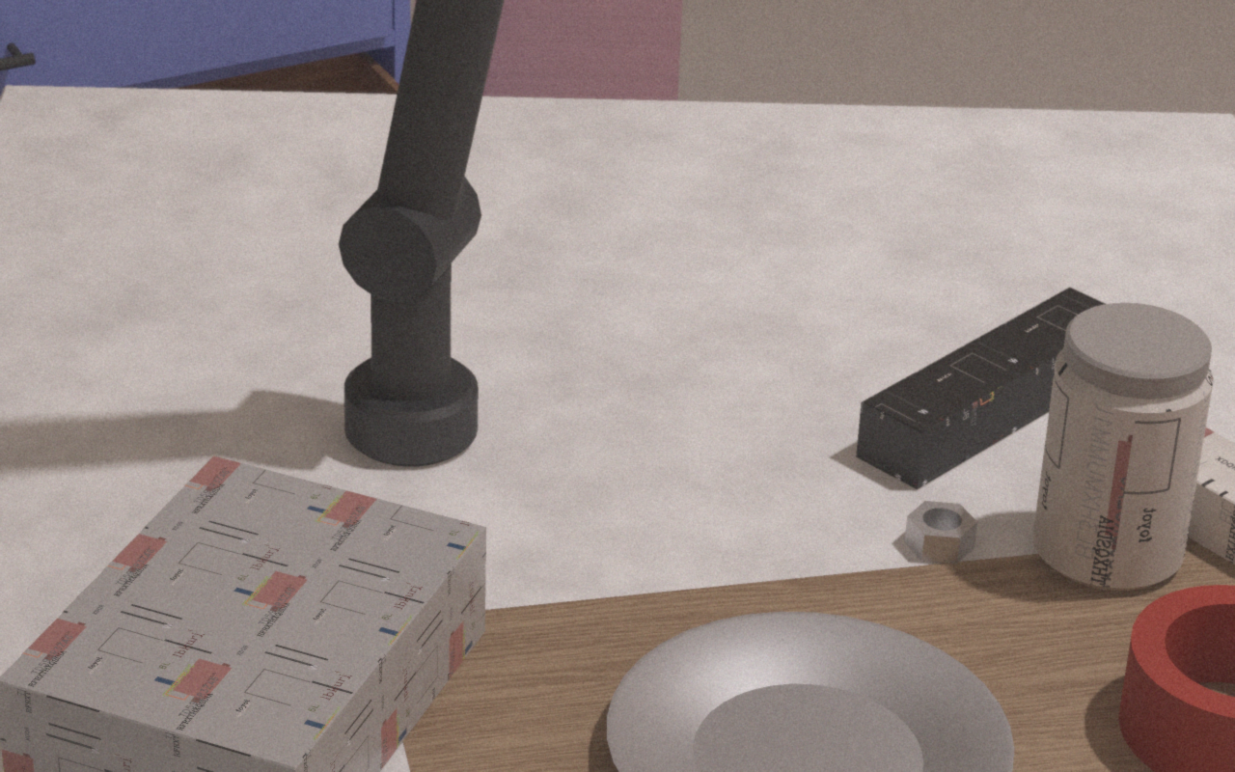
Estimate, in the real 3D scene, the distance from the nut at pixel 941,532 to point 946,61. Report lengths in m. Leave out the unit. 2.56
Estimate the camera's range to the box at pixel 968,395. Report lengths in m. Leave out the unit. 1.62
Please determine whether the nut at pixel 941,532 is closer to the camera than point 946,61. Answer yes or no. Yes.
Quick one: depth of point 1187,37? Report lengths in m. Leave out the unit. 4.13
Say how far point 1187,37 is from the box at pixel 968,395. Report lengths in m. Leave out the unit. 2.62
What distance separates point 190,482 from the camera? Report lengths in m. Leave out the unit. 1.48
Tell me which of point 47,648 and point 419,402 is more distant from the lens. point 419,402
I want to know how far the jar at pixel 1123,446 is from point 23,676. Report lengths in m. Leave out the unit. 0.55
